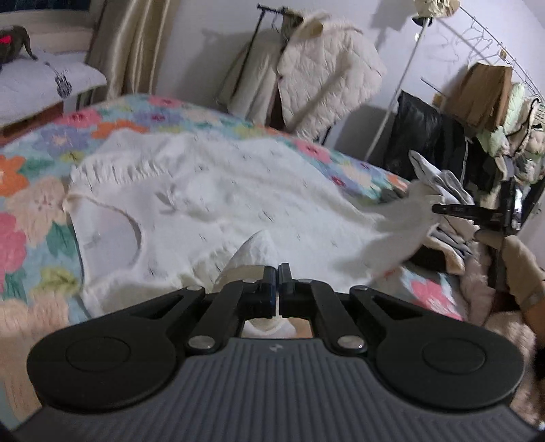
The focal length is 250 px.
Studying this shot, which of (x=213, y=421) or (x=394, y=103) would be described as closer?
(x=213, y=421)

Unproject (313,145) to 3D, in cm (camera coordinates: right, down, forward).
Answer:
(14.3, -24.8, 90.8)

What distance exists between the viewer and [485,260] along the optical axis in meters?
0.29

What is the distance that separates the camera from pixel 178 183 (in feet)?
1.35

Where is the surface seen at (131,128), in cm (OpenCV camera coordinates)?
(-37.0, -22.0, 56.2)

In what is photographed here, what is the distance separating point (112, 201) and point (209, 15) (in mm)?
1429

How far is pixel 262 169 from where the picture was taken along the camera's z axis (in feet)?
1.77

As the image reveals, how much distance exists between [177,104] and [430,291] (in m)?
0.95

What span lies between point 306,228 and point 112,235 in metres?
0.30

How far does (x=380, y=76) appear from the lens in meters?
0.96

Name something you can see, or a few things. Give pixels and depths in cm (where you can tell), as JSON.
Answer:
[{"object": "quilted cream jacket", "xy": [326, 78], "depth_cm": 101.8}, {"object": "floral bedspread", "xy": [30, 211]}, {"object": "white garment", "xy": [218, 201], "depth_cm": 41.1}]

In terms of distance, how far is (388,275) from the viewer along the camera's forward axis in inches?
16.34

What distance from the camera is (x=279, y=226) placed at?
41.4cm

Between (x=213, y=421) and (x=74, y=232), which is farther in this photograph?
(x=74, y=232)

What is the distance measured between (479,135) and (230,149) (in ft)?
4.89

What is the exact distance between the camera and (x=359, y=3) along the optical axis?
1.05 meters

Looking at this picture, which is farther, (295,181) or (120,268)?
(295,181)

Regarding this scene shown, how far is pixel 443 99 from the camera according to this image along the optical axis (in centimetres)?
132.5
